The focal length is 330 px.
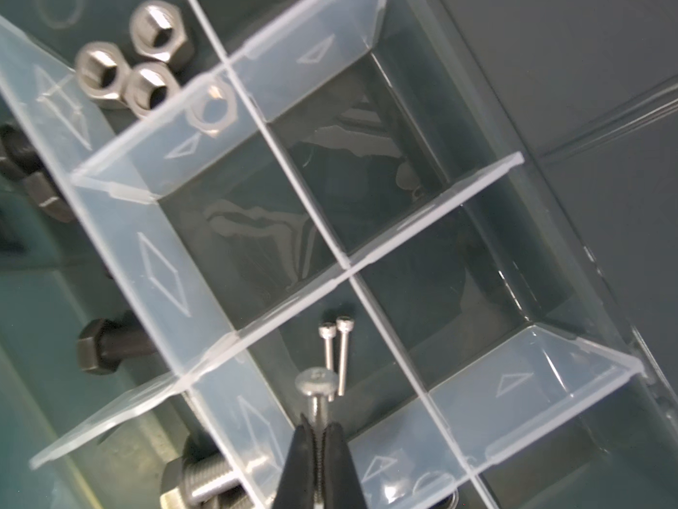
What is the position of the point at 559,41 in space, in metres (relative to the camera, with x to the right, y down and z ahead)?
(0.104, -0.095, 0.165)

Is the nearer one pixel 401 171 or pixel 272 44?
pixel 272 44

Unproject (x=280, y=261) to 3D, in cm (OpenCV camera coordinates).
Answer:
(-2.9, 0.3, 16.2)

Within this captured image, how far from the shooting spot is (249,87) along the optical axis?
12.3 centimetres

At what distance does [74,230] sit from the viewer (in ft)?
0.520

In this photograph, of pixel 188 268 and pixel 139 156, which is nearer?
pixel 139 156

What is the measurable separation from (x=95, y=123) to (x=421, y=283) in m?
0.169

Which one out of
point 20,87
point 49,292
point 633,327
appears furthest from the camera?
point 633,327

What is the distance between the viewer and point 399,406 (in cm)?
16.6

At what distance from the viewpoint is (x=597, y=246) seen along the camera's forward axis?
168mm

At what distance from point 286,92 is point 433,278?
0.106 metres

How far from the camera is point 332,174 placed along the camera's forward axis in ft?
0.527

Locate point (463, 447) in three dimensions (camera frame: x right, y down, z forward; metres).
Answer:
(0.045, 0.067, 0.123)

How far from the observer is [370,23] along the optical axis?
0.138 meters

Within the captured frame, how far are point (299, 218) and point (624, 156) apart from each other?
15.8cm

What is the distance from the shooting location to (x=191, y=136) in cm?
12.7

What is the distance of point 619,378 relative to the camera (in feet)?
0.373

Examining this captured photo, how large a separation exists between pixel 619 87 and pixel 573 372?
131 millimetres

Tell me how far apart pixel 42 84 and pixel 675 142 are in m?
0.282

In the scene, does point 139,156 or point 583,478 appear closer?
point 139,156

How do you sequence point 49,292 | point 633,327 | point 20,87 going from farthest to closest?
1. point 633,327
2. point 49,292
3. point 20,87

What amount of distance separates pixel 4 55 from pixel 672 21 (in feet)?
0.940

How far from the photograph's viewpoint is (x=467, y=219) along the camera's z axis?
161mm
